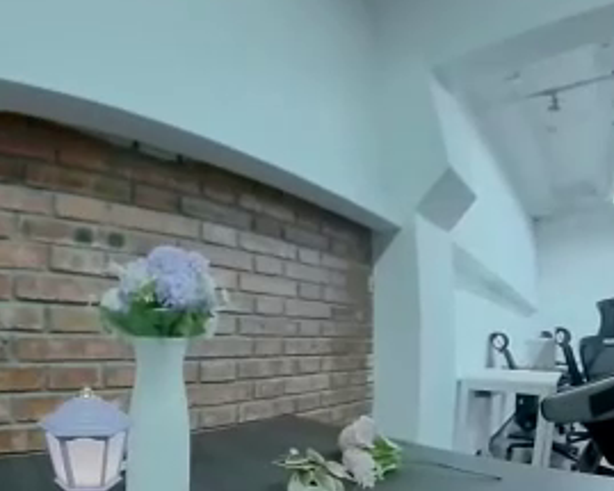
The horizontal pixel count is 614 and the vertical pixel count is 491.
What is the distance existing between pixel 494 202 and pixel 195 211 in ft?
9.88

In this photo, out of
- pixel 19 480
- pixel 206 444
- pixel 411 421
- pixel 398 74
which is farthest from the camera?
pixel 398 74

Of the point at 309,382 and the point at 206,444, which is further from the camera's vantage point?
the point at 309,382

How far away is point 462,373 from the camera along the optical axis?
235.2cm

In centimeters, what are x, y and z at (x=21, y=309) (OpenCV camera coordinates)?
(-50.8, 9.4, 47.3)

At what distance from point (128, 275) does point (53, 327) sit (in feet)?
1.16

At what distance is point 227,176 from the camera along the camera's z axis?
95.6cm

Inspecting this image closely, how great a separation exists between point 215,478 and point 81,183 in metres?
0.64

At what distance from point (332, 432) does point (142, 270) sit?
2.215 feet

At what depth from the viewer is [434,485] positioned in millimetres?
495

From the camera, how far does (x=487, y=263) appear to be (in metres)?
2.50

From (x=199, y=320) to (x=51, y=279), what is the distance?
37.9cm

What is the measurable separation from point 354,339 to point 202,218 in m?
0.75

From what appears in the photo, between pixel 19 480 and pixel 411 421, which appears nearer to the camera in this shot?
pixel 19 480

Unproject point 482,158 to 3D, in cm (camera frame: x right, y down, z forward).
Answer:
(153.7, -77.9, 314.0)

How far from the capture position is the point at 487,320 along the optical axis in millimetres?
3010

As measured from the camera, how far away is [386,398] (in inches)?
51.53

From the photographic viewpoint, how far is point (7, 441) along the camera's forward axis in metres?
0.38

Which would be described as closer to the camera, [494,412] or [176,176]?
[176,176]

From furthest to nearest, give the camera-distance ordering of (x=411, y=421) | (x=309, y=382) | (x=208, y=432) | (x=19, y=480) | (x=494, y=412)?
1. (x=494, y=412)
2. (x=411, y=421)
3. (x=309, y=382)
4. (x=208, y=432)
5. (x=19, y=480)

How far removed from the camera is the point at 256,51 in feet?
3.18

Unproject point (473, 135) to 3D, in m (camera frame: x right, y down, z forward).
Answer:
(1.422, -0.943, 3.052)

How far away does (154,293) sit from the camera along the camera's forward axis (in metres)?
0.33
